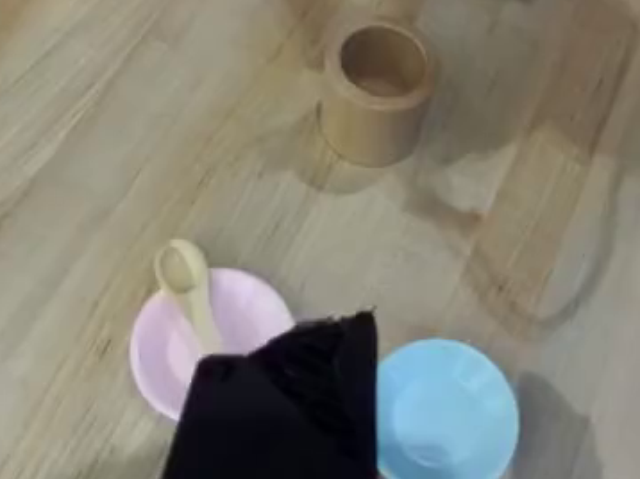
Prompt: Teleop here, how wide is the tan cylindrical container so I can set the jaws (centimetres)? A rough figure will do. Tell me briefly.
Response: I'd put it at 5 centimeters.

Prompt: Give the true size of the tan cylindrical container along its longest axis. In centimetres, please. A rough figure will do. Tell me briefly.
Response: It measures roughly 8 centimeters.

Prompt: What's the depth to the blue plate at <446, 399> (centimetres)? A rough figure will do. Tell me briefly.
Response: 33 centimeters, roughly.

